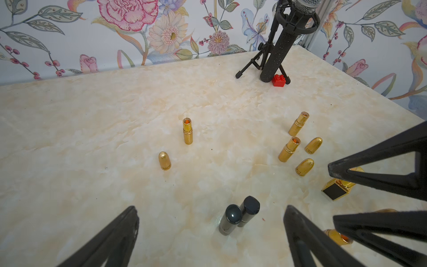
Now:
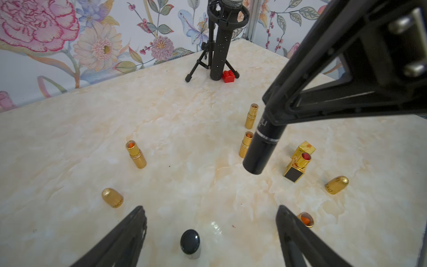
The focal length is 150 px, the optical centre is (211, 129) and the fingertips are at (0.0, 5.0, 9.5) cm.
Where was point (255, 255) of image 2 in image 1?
[281, 252]
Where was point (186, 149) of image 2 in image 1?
[229, 139]
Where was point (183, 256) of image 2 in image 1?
[216, 228]
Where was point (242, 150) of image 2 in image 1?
[283, 154]
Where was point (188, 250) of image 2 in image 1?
[232, 220]
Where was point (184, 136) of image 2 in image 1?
[228, 127]
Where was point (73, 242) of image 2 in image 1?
[131, 185]
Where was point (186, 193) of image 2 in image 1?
[223, 177]
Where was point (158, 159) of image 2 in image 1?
[202, 141]
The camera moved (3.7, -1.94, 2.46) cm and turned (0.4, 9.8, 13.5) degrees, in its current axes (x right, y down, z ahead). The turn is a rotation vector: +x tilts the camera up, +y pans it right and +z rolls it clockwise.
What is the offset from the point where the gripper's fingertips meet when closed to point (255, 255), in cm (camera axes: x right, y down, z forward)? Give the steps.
Same point in image 1: (281, 252)
Lens distortion: small
Corrected for the turn = (281, 252) rotated by (-0.4, -9.8, -13.5) degrees = (277, 229)
Shift in y = 229 - 255 = -26 px
Pixels from centre = 229 - 129 = 100 px
Depth = (focal length × move down - pixels from centre × move ahead) / shift = (150 × (-1.94) - 100 × 2.46) / (-26) = (-291 - 246) / (-26) = -537 / (-26) = 20.7 cm
Right of the camera ≈ 6.1 cm
Down from the camera ≈ 16.3 cm
From the fingertips = (right, down, depth) - fingertips = (6.1, 16.3, 20.7) - (0.0, 5.0, 9.5) = (6.1, 11.3, 11.2) cm
If I closed now, would that point be between the fingertips? no
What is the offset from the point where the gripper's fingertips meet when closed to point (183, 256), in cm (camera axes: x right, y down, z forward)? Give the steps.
Same point in image 1: (216, 228)
Lens distortion: small, but non-square pixels can throw off triangulation
Depth ≈ 20.3 cm
Right of the camera ≈ -3.8 cm
Down from the camera ≈ 16.1 cm
From the fingertips = (right, down, depth) - fingertips = (-3.8, 16.1, 20.3) - (0.0, 5.0, 9.5) = (-3.8, 11.1, 10.8) cm
If I closed now, would that point be between the fingertips? no
